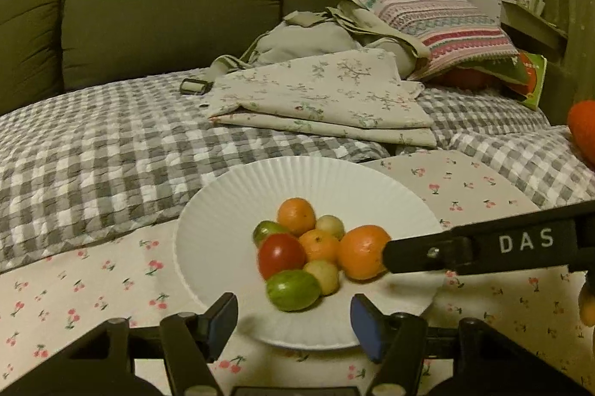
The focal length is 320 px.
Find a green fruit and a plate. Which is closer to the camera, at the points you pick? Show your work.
Green fruit: at (292, 289), depth ~ 19.6 cm
Plate: at (213, 245), depth ~ 24.5 cm
Compare the depths: 19.6 < 24.5
Closer: green fruit
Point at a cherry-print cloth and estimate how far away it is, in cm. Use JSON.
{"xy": [47, 293], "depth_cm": 22.1}
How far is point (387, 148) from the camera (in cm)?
40.7
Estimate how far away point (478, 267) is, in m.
0.116
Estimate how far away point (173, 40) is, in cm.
61.3
